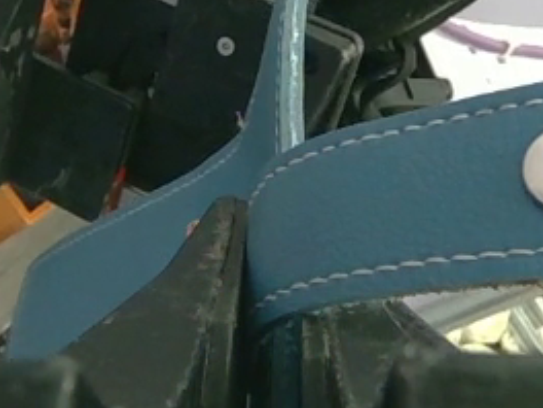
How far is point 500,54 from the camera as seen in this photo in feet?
1.565

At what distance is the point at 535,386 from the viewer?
34mm

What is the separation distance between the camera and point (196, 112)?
28.8 cm

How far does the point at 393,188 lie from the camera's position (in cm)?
9.7

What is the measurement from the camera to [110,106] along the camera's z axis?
0.975ft

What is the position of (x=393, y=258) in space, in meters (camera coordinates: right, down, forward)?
(0.013, 0.006, 0.096)

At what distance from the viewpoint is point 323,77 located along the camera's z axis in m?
0.259

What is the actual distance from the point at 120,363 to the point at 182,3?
0.698ft

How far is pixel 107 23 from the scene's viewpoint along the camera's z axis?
0.978ft

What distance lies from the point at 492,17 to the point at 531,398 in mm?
855

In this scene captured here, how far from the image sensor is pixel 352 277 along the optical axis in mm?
98

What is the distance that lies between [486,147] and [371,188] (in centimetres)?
1.4

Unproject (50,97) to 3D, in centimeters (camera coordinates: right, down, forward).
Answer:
(-7.6, -3.7, 30.4)

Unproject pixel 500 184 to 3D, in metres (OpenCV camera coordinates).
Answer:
(0.023, -0.002, 0.091)

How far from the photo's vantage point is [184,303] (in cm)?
9.6

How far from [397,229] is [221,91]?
0.636ft
